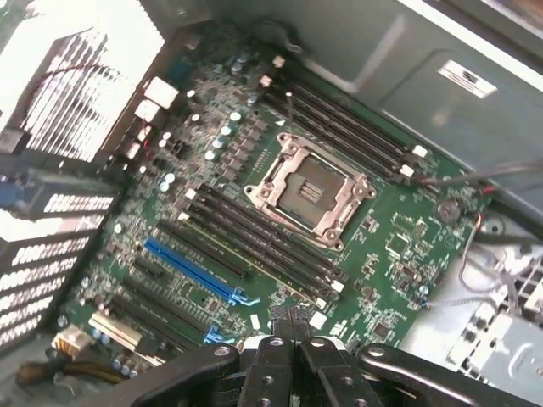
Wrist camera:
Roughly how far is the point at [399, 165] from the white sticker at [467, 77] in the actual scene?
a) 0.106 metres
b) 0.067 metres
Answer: a
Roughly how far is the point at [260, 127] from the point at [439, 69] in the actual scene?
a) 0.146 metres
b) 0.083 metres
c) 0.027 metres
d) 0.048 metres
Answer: a
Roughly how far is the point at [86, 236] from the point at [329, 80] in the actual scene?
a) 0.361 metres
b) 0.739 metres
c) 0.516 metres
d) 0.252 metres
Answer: d
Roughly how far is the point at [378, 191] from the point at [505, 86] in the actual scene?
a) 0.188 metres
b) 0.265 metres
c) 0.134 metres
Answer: c
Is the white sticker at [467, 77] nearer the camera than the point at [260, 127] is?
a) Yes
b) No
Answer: a
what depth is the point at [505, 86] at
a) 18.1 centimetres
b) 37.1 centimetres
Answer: a
